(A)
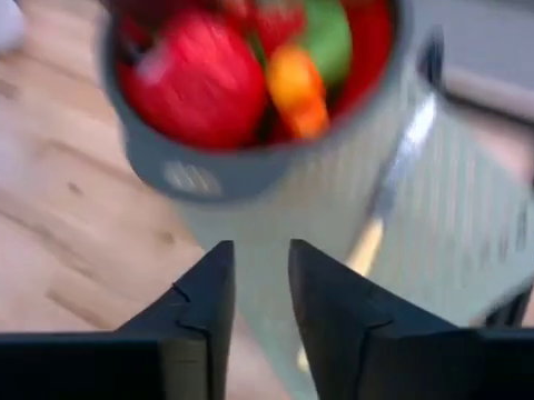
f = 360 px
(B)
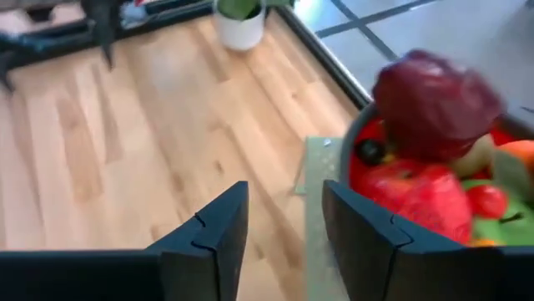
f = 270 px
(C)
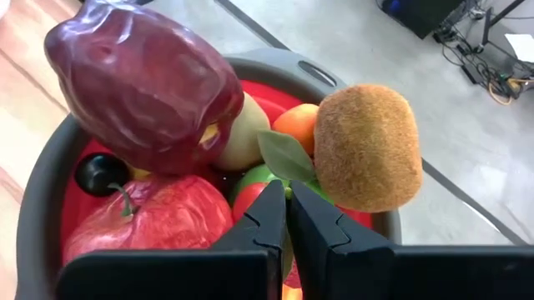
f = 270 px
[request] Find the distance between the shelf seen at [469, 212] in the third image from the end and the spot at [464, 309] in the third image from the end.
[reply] Close to 6.7 cm.
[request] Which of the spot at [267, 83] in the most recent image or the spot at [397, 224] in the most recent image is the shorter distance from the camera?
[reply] Should be the spot at [397, 224] in the most recent image.
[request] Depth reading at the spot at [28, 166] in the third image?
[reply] Somewhere near 31.7 cm.
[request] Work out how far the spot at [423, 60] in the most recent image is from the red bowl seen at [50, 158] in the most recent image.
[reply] Around 245.4 cm.
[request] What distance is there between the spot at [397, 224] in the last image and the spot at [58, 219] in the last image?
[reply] My estimate is 18.4 cm.
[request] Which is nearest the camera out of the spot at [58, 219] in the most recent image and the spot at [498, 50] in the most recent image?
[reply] The spot at [58, 219] in the most recent image.
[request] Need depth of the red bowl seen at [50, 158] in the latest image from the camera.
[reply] Maybe 13.0 cm.
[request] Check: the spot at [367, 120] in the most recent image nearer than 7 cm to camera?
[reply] no
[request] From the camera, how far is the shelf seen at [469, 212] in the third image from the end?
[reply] Estimated at 26.6 cm.
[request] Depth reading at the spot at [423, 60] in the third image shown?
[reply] I'd estimate 208.3 cm.
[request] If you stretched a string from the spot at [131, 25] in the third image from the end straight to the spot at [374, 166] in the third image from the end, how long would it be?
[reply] Roughly 20.0 cm.
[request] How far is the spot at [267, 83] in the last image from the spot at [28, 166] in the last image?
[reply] They're about 31.1 cm apart.
